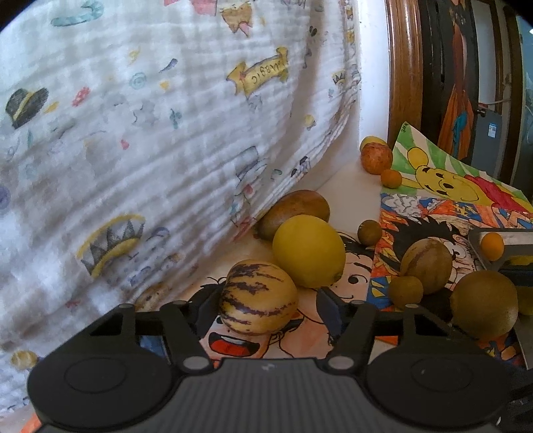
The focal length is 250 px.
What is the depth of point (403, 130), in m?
0.441
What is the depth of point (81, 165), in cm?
7.4
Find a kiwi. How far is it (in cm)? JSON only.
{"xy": [404, 289], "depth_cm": 16.3}
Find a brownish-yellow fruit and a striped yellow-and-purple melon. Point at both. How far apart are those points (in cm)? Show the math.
Brownish-yellow fruit: at (304, 202), depth ≈ 22.8 cm
Striped yellow-and-purple melon: at (260, 293), depth ≈ 14.0 cm
Gap across the image ≈ 7.4 cm
Depth gap = 22.8 − 14.0 = 8.8 cm
Distance = √(gap across the image² + depth gap²) = √(7.4² + 8.8²) = 11.5 cm
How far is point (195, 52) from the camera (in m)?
0.098
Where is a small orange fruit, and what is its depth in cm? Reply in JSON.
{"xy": [391, 178], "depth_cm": 36.3}
